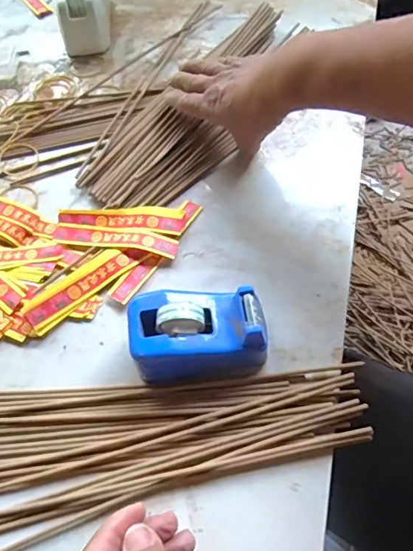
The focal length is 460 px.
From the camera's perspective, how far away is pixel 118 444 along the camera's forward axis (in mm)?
337

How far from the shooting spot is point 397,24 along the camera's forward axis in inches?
11.67

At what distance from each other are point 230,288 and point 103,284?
110 mm

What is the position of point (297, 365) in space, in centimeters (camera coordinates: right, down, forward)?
(7.0, 6.9, 36.1)

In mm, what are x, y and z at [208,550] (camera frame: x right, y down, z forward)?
(1, 180, 306)

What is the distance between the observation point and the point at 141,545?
8.95 inches

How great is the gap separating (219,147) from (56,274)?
20.1cm

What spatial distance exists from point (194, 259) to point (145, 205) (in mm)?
68

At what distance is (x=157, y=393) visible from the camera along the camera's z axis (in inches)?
13.91

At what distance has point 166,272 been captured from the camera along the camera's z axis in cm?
40.5

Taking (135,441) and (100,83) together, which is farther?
(100,83)

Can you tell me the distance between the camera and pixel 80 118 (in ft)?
1.628

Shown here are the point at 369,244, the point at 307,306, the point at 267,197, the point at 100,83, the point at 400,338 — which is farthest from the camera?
the point at 369,244

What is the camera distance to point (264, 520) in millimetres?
313

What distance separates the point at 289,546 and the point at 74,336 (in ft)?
0.719

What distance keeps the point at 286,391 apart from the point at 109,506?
149 millimetres

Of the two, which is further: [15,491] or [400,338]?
[400,338]

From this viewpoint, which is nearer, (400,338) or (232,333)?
(232,333)

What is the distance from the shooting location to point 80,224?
426 mm

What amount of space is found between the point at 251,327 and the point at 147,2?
1.630 feet

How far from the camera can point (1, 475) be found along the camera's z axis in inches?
13.00

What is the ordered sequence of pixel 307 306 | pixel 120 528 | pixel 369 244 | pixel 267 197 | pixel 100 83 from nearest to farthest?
1. pixel 120 528
2. pixel 307 306
3. pixel 267 197
4. pixel 100 83
5. pixel 369 244

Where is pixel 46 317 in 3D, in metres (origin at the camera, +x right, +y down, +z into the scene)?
(-0.131, 0.034, 0.376)
